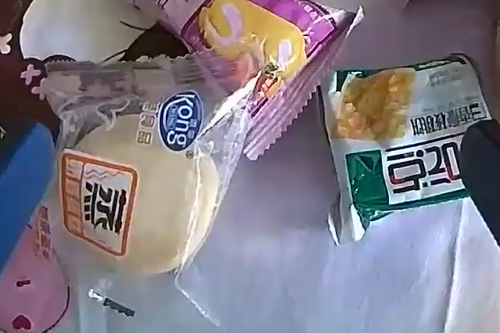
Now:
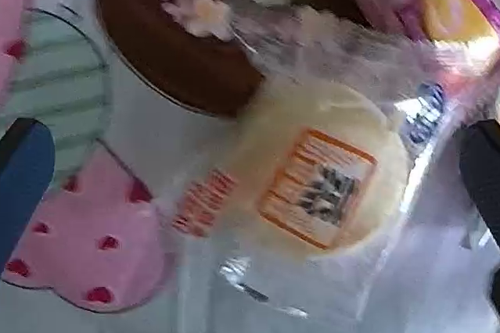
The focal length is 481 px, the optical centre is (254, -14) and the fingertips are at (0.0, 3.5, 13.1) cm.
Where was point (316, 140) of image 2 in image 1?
[74, 161]
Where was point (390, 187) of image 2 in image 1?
[180, 195]
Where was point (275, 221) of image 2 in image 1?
[80, 236]
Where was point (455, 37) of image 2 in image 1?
[235, 41]
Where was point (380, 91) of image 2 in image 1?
[136, 112]
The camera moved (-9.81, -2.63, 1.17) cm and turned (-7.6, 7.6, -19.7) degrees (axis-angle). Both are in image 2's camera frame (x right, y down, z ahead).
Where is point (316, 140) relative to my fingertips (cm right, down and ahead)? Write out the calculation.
In image 1: (74, 161)
Lens distortion: too large to triangulate
Estimated depth ~ 11.8 cm
Right of the camera = (x - centre x) * depth / focal length = (316 - 254) * 11.8 / 481 = 1.5 cm
Down from the camera = (y - centre y) * depth / focal length = (140 - (-14)) * 11.8 / 481 = 3.8 cm
From the fingertips = (right, down, depth) - fingertips = (1.5, 3.8, 11.8) - (0.0, 3.5, 13.1) = (1.5, 0.3, -1.3) cm
Would the fingertips close on that exact spot? yes
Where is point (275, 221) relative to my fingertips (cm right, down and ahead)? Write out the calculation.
In image 1: (80, 236)
Lens distortion: too large to triangulate
Estimated depth ~ 11.5 cm
Right of the camera ~ 0.5 cm
Down from the camera ~ 6.1 cm
From the fingertips = (right, down, depth) - fingertips = (0.5, 6.1, 11.5) - (0.0, 3.5, 13.1) = (0.5, 2.6, -1.6) cm
Would the fingertips close on that exact spot? no
